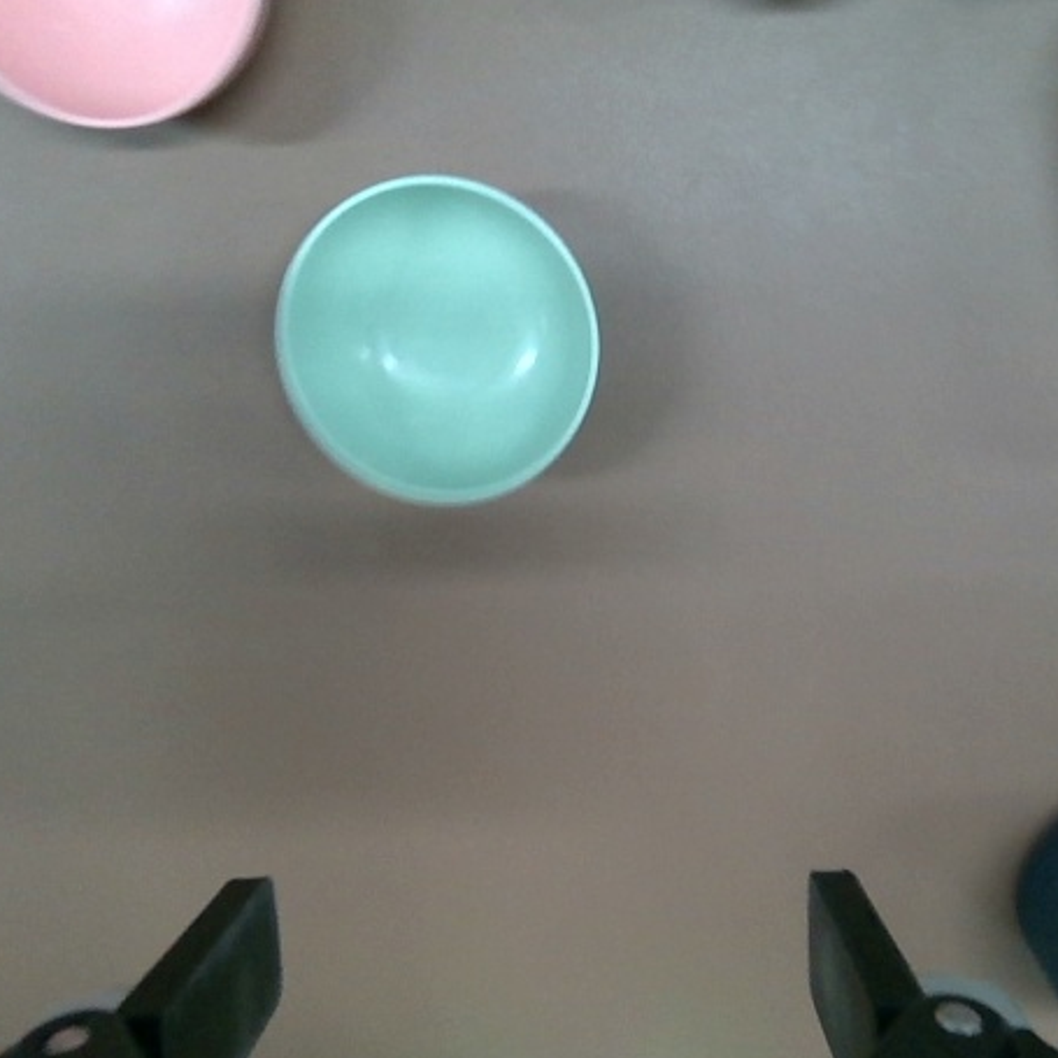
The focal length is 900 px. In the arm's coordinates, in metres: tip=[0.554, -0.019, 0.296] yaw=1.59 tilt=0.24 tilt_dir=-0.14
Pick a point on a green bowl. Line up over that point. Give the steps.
Green bowl: pixel (438, 333)
Spot straight below the gripper: (599, 466)
Error right in the image ≈ -0.075 m
Error up in the image ≈ 0.066 m
Image right, in the arm's axes = (cos(yaw), sin(yaw)) = (cos(1.59), sin(1.59)) = (-0.019, 1.000)
Image up, in the arm's axes = (-sin(yaw), cos(yaw)) = (-1.000, -0.019)
Move = error right · image right + error up · image up = -0.075 · (-0.019, 1.000) + 0.066 · (-1.000, -0.019) = (-0.065, -0.076) m
Goal = tip + move = (0.554, -0.019) + (-0.065, -0.076) = (0.489, -0.095) m
Distance to move = √((-0.065)² + (-0.076)²) = 0.100 m
Lined up already (within 0.02 m)? 0.100 ≥ 0.02, so no
